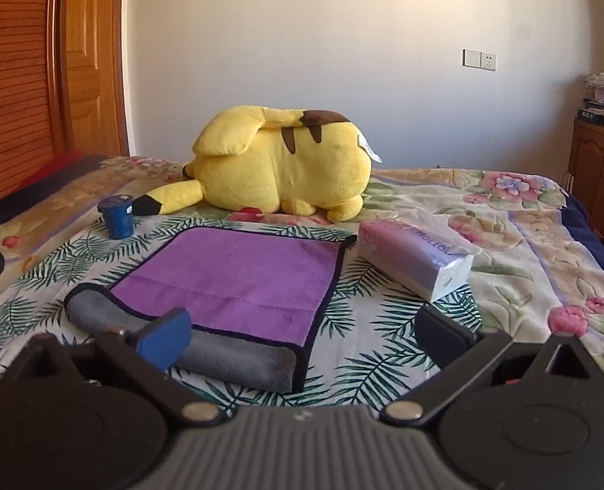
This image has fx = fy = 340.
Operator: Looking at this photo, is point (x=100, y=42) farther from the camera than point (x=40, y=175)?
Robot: Yes
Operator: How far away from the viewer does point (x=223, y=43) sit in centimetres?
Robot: 154.8
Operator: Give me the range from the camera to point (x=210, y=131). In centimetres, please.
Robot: 67.4
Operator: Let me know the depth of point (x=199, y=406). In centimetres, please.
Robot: 5.8
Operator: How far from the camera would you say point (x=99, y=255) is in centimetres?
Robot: 51.9
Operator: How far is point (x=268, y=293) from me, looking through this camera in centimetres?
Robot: 44.0
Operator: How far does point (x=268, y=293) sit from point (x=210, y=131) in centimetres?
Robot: 40.5
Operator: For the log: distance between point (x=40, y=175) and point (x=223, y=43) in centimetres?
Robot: 120.1
